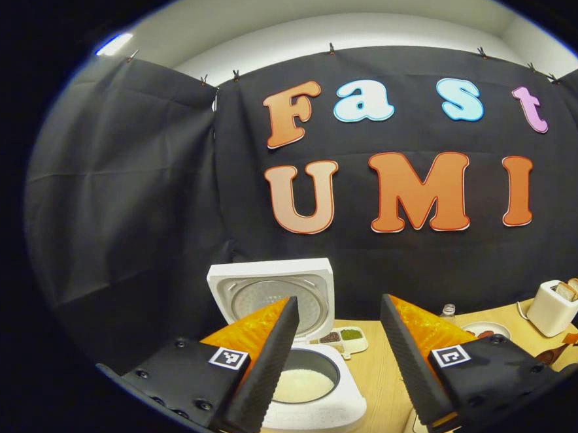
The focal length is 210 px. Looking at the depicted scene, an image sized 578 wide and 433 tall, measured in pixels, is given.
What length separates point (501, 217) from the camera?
0.442 metres

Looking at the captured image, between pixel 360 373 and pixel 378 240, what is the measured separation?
1.668 ft

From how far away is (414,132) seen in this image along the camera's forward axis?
1.890ft

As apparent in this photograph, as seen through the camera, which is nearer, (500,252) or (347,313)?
(500,252)

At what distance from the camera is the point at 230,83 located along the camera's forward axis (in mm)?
999

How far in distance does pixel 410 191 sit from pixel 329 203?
30.4 cm

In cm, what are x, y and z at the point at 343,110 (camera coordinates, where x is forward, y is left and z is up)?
(70.5, -19.3, 48.0)

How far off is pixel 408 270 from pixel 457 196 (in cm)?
34.3

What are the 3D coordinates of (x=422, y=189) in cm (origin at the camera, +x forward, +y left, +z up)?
(57.6, -43.2, 10.5)

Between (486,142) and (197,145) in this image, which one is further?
(197,145)

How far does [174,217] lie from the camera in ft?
2.666

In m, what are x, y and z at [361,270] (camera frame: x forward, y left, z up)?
(0.726, -0.264, -0.235)

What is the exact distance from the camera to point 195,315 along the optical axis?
797 millimetres

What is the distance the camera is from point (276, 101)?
870 mm

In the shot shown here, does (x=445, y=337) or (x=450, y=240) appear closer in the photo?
(x=445, y=337)

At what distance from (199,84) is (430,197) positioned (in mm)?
1370

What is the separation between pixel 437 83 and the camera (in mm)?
492

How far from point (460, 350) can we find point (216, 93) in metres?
1.488

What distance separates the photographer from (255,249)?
3.431 ft

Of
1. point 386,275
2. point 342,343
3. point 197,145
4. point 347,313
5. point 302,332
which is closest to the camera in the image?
point 302,332

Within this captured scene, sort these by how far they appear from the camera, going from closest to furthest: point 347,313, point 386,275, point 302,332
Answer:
point 302,332 → point 386,275 → point 347,313

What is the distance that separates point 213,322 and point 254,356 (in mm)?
1030

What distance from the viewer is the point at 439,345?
6.2 centimetres
